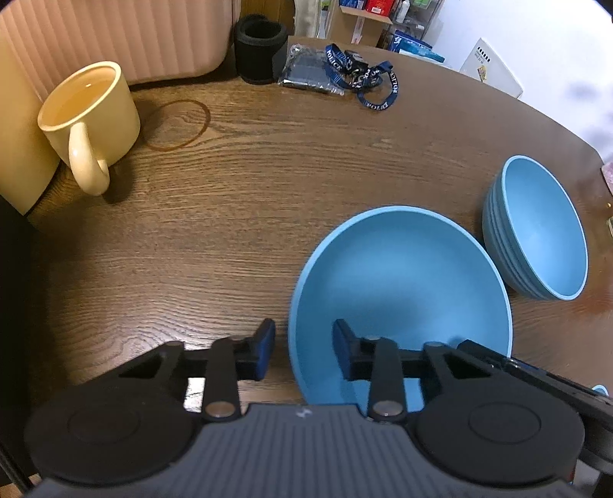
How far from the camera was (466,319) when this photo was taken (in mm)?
186

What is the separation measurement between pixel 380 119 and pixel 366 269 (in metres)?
0.20

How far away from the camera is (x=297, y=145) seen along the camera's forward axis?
0.27 meters

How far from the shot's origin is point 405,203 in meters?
0.26

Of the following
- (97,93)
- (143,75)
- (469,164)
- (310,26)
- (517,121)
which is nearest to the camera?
(97,93)

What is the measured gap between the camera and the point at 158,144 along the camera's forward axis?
24.6 centimetres

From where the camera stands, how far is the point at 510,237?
189 millimetres

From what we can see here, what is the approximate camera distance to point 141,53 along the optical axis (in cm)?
21.3

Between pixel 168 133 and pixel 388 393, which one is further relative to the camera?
pixel 168 133

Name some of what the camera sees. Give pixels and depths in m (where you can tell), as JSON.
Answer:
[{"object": "ring stain", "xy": [177, 125]}, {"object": "brown wooden table", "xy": [229, 214], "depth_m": 0.232}, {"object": "blue lanyard", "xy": [360, 77], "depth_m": 0.297}, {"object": "pink ribbed suitcase", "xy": [127, 34]}]

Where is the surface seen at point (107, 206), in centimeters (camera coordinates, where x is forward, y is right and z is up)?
(21.7, -18.4, 4.6)

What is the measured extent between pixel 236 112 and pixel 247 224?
135 mm

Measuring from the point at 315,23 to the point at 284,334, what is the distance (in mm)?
562

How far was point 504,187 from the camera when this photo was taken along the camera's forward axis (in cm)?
19.5

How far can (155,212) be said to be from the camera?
223 mm

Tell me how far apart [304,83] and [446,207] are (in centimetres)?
20.9

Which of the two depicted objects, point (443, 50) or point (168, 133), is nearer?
point (168, 133)

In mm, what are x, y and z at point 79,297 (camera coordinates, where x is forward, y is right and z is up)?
(187, -194, -36)
